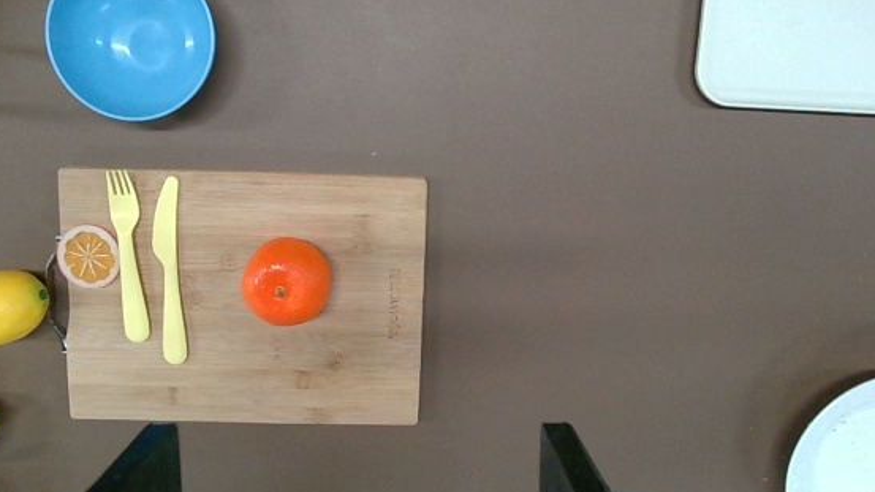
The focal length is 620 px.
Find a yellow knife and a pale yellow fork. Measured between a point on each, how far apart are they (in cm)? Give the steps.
Yellow knife: pixel (165, 222), depth ≈ 54.9 cm
Pale yellow fork: pixel (122, 200), depth ≈ 54.2 cm
Difference in the image plane ≈ 4.1 cm
Depth difference = 54.9 - 54.2 = 0.7 cm
Total distance = √(difference in the image plane² + depth difference²) = √(4.1² + 0.7²) = 4.2 cm
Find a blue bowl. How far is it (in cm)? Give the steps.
Position in the image: (130, 37)
Opposite edges: (46, 35), (214, 35)
Apparent size = 214 - 46 = 168 px
Physical size ≈ 13.0 cm
Distance = focal length · physical size / apparent size = 620 · 13.0 / 168 = 48.0 cm
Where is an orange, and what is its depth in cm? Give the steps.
Position in the image: (288, 274)
Opposite edges: (242, 281), (331, 281)
Apparent size = 331 - 242 = 89 px
Physical size ≈ 7.4 cm
Distance = focal length · physical size / apparent size = 620 · 7.4 / 89 = 51.6 cm
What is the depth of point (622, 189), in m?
0.571
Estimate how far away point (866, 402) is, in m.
0.587
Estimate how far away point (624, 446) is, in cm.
60.4
